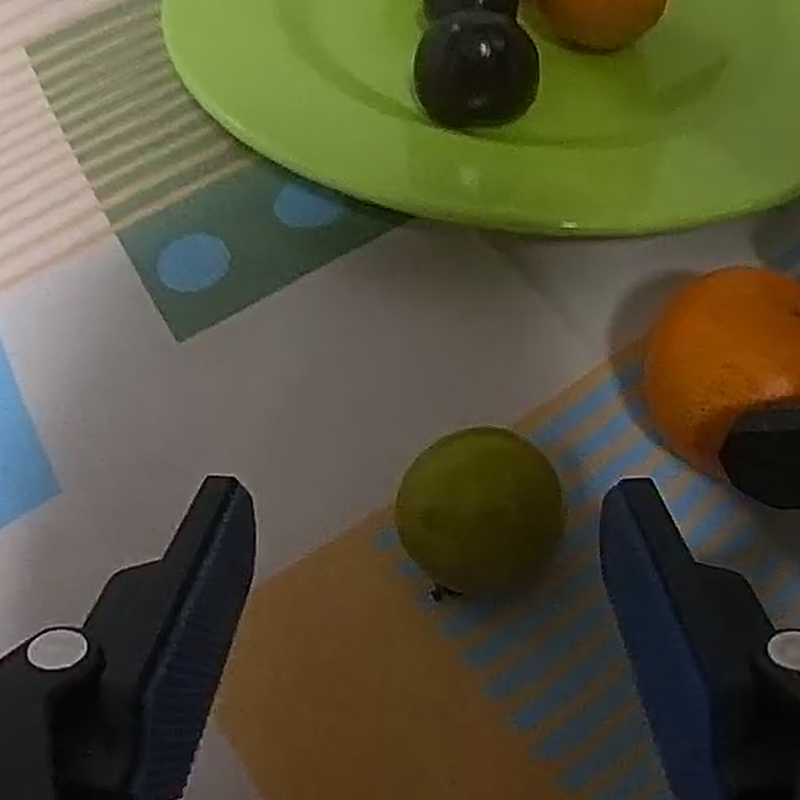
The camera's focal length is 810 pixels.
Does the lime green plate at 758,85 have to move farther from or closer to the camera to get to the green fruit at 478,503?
closer
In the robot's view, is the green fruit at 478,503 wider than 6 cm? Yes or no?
no
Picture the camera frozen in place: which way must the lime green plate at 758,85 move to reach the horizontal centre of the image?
left
